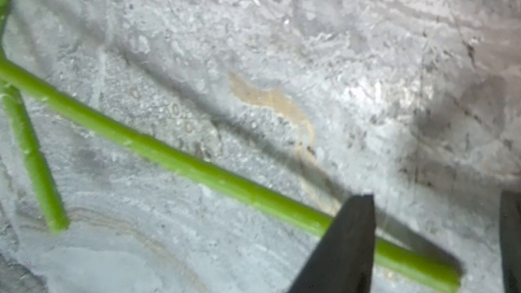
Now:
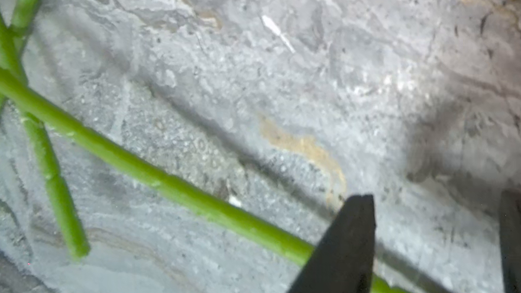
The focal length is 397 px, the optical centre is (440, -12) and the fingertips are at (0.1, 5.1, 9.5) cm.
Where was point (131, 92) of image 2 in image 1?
[107, 63]
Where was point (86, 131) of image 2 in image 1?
[72, 103]
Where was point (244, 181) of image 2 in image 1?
[217, 142]
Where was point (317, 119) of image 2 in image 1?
[284, 71]
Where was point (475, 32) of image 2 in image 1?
out of view
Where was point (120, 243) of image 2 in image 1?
[102, 220]
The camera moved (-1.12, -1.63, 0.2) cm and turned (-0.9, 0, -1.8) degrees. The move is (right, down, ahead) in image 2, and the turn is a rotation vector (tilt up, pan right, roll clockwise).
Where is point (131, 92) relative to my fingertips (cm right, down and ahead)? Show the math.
Match in image 1: (107, 63)
Lens distortion: small
Corrected for the turn = (107, 63) rotated by (0.9, 0, 1.8) degrees = (106, 46)
Parallax in y = 46 - 92 = -46 px
Pixels from centre = 46 - (-12) = 58 px
Depth = (focal length × move down - pixels from centre × move ahead) / parallax = (397 × (-1.63) - 58 × 0.2) / (-46) = (-647.11 - 11.6) / (-46) = -658.71 / (-46) = 14.3 cm
Right of the camera ≈ -11.1 cm
Down from the camera ≈ 3.5 cm
Offset = (right, down, depth) - fingertips = (-11.1, 3.5, 14.3) - (0.1, 5.1, 9.5) = (-11.2, -1.6, 4.8) cm
Would closing now pinch that exact spot? no
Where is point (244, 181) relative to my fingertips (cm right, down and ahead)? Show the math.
Match in image 1: (217, 142)
Lens distortion: small
Corrected for the turn = (217, 142) rotated by (0.9, 0, 1.8) degrees = (214, 128)
Parallax in y = 128 - 181 = -53 px
Pixels from centre = 128 - (-12) = 140 px
Depth = (focal length × move down - pixels from centre × move ahead) / parallax = (397 × (-1.63) - 140 × 0.2) / (-53) = (-647.11 - 28) / (-53) = -675.11 / (-53) = 12.7 cm
Right of the camera ≈ -6.3 cm
Down from the camera ≈ 5.8 cm
Offset = (right, down, depth) - fingertips = (-6.3, 5.8, 12.7) - (0.1, 5.1, 9.5) = (-6.4, 0.7, 3.2) cm
Would closing now pinch that exact spot? no
